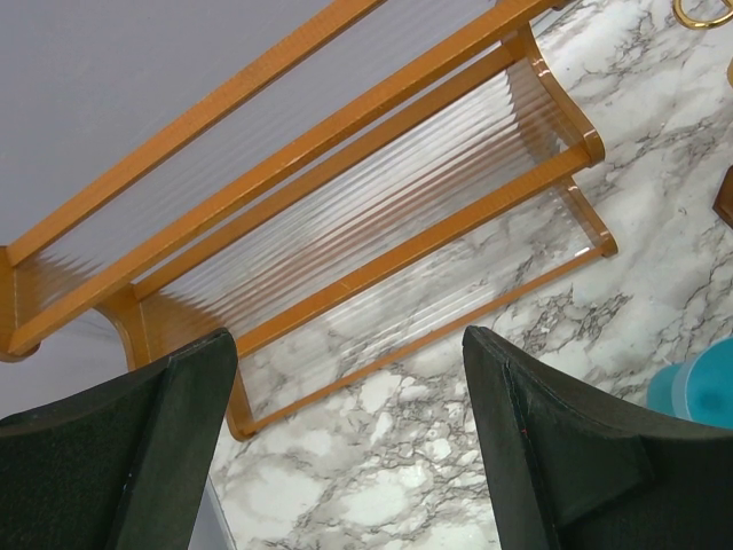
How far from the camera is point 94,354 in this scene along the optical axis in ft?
2.055

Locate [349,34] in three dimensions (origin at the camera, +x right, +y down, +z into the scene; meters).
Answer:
(-0.015, -0.181, 0.328)

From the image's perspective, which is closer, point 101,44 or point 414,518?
point 101,44

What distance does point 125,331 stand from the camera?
18.70 inches

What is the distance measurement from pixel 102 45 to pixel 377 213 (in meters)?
0.342

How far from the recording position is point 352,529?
1.664 feet

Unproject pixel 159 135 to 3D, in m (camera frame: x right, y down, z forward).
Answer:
(-0.168, -0.115, 0.355)

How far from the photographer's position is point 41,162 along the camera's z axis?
16.86 inches

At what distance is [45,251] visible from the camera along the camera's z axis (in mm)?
404

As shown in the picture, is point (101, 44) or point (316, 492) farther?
point (316, 492)

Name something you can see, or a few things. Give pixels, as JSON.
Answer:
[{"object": "orange-brown slatted shelf", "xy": [344, 172]}]

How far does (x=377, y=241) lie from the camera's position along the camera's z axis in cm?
58.8

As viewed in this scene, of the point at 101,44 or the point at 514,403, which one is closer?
the point at 514,403

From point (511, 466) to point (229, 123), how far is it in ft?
1.104

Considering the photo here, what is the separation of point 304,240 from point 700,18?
53.9cm

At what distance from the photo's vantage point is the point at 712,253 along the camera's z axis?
0.440 m

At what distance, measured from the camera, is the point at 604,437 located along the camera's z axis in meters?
0.063

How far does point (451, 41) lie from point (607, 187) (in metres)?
0.315
